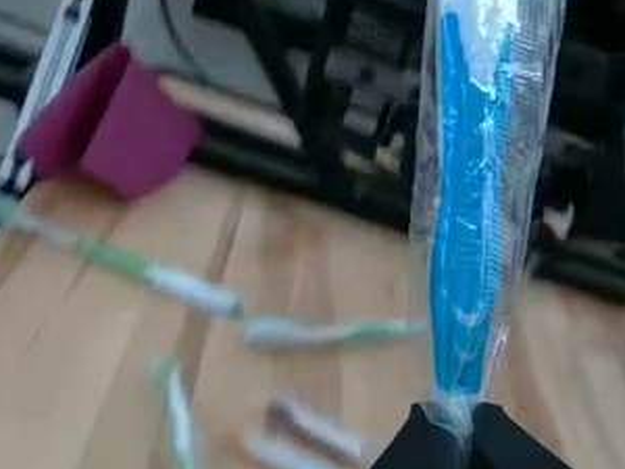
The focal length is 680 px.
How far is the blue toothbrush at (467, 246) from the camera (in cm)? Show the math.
True size ≈ 4.9 cm
Endpoints: (462, 396), (474, 82)
Apparent size = √((474 − 462)² + (396 − 82)²) = 314 px
Depth = focal length × true size / apparent size = 680 × 4.9 / 314 = 10.6 cm
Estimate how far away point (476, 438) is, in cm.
9.2
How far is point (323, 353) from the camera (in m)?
0.458
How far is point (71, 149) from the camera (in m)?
0.470
